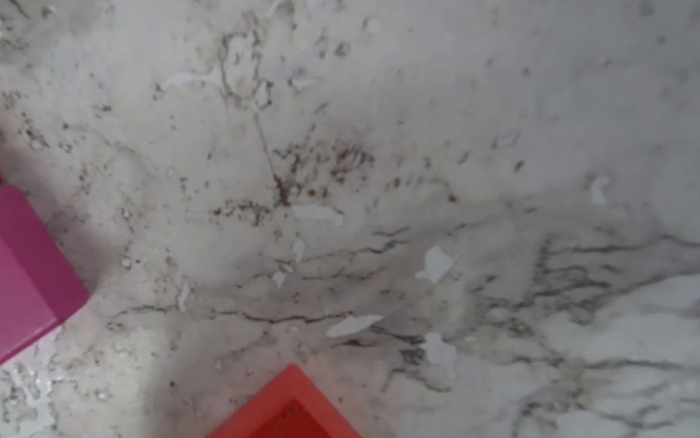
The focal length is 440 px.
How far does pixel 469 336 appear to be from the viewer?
0.107m

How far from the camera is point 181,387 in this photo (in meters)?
0.097

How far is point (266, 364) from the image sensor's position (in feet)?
0.327

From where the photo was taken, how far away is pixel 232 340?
0.320 feet

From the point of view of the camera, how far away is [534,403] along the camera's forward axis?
11.2cm

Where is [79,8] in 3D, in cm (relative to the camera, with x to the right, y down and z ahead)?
(-5.4, -4.0, 8.2)

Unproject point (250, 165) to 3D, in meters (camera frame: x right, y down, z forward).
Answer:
(-0.022, -0.011, 0.093)

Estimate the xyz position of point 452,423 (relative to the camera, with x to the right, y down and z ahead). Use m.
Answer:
(0.023, 0.046, 0.109)

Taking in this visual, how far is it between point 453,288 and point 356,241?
24 mm

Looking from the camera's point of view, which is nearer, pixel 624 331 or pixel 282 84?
pixel 282 84

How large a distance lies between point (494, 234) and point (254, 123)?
2.19 inches

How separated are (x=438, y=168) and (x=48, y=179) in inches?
3.31

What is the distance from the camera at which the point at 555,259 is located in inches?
4.22

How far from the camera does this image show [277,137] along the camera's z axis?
93 mm

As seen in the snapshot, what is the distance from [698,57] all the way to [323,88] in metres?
0.071

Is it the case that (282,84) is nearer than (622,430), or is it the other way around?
(282,84)

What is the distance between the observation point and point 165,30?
0.086 metres

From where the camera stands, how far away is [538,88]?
0.332 feet

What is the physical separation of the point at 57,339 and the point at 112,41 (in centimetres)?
6.5

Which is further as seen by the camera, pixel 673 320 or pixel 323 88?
pixel 673 320
